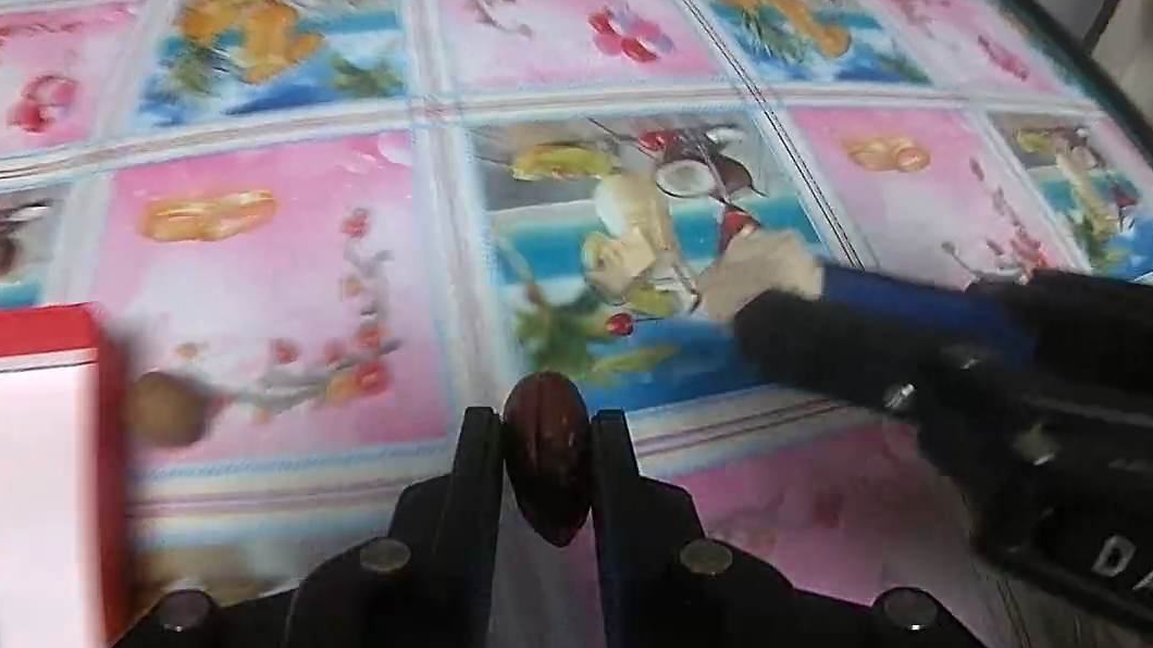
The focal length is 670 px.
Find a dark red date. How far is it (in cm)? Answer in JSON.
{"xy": [543, 468], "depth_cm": 11.5}
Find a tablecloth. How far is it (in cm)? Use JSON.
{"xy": [290, 281], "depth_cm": 20.8}
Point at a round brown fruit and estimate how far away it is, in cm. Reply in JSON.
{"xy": [164, 410], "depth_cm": 15.7}
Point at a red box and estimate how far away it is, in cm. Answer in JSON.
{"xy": [100, 378], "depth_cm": 14.9}
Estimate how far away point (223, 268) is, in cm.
20.8
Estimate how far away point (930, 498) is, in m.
0.18
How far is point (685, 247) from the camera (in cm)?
23.3
